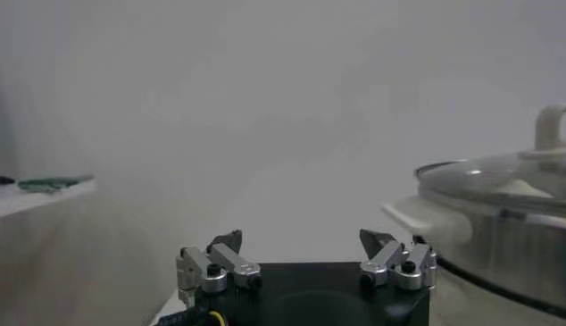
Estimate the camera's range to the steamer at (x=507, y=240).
About 197 mm from the camera.

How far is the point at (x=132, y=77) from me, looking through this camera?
Depth: 573 mm.

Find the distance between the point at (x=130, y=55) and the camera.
About 568 mm.

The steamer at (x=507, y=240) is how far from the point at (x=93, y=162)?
They're about 671 mm apart.

